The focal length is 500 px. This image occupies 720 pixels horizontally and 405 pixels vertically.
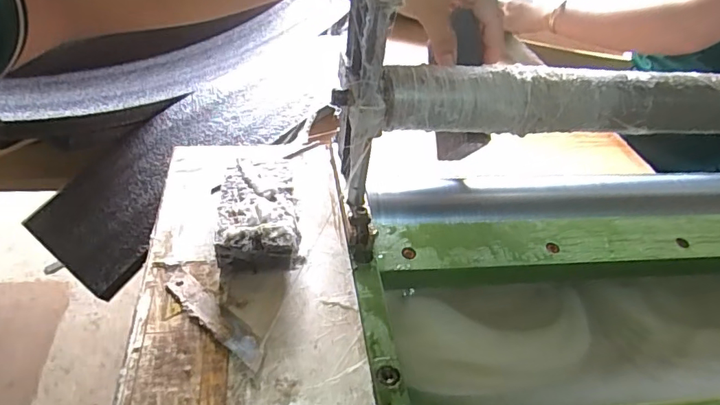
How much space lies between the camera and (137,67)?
0.671 metres

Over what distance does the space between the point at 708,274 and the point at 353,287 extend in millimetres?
371

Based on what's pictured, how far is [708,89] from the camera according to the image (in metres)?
0.406

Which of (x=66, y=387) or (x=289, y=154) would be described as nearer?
(x=289, y=154)

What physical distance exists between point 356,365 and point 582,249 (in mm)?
237

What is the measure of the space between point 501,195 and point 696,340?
0.662ft

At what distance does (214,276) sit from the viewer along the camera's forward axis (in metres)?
0.351

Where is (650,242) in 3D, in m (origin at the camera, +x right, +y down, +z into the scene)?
(0.260, 0.036, 0.443)

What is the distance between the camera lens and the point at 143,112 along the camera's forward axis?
580 millimetres

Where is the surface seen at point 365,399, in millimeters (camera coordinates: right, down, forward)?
(3, 115, 289)

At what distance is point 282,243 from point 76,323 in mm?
1254

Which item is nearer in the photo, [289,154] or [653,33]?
[289,154]

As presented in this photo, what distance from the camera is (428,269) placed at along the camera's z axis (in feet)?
1.302

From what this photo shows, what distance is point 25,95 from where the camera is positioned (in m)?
0.520

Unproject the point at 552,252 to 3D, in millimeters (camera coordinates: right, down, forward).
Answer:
(164, 42, 422)

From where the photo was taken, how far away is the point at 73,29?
32.6 centimetres

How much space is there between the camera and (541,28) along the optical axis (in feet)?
2.934

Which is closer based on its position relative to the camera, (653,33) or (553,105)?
(553,105)

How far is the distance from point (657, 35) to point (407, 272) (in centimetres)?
65.0

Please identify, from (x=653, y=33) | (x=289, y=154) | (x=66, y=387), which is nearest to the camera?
(x=289, y=154)

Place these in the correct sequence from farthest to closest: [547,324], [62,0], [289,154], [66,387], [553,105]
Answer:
[66,387] → [289,154] → [547,324] → [553,105] → [62,0]

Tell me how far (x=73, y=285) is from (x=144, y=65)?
102.1 centimetres

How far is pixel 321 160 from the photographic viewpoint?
47.9 cm
